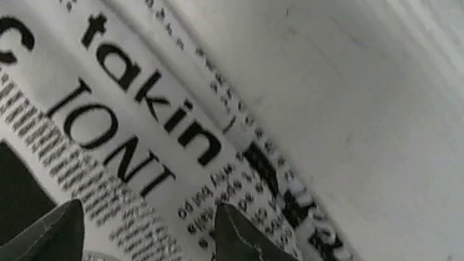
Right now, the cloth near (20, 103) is 6.7 centimeters from the gripper tips.
